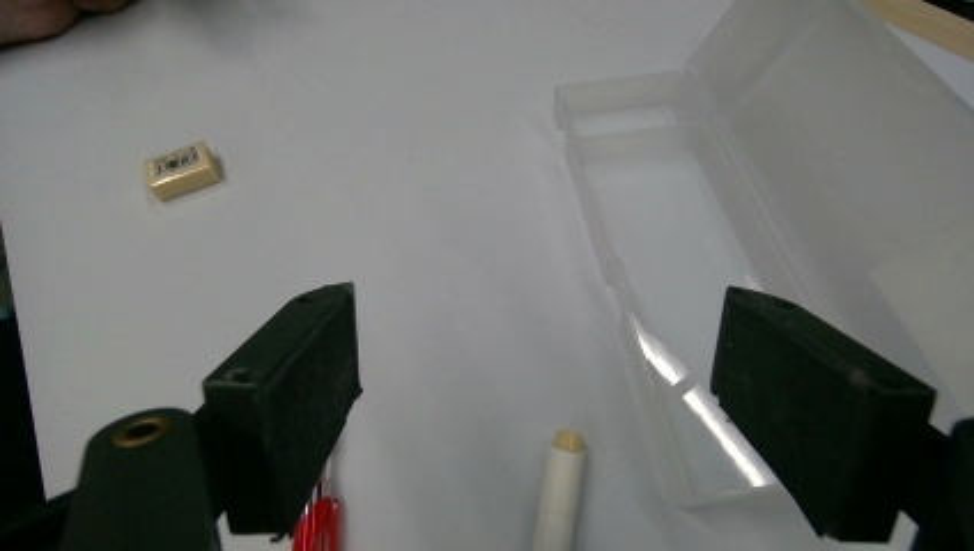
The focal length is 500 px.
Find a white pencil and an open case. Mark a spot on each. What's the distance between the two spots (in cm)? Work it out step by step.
White pencil: at (559, 492), depth ~ 16.9 cm
Open case: at (676, 285), depth ~ 22.2 cm
Difference across the image ~ 9.1 cm
Depth difference = 22.2 - 16.9 = 5.3 cm
Total distance = sqrt(difference across the image**2 + depth difference**2) = sqrt(9.1**2 + 5.3**2) = 10.5 cm
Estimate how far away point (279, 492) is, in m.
0.07
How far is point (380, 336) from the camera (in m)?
0.22
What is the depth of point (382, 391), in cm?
20.3
